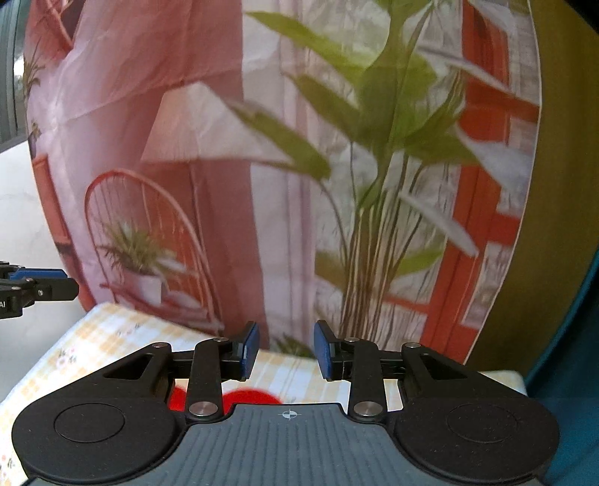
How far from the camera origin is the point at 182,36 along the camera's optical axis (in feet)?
0.99

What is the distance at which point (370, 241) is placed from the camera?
0.38 m

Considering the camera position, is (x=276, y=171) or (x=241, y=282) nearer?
(x=276, y=171)

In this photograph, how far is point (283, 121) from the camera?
0.34 meters

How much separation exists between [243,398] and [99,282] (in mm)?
670

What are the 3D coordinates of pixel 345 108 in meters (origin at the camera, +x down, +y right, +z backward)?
(-0.188, 0.073, -0.303)

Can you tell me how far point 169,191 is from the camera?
0.46 m

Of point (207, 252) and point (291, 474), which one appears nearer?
point (291, 474)

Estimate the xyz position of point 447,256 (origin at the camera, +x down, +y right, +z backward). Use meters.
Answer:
(-0.007, 0.227, -0.348)

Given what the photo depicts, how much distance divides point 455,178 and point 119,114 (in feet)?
1.88

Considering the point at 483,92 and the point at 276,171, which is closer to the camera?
the point at 483,92

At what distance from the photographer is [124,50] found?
336mm

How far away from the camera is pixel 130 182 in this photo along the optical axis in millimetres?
483

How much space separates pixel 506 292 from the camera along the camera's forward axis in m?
0.34

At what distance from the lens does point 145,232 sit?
53.6cm

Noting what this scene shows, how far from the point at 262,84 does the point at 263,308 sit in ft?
1.28

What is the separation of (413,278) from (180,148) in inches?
16.39

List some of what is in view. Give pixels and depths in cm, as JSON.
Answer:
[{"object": "checked tablecloth", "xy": [112, 337], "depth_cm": 51.0}]
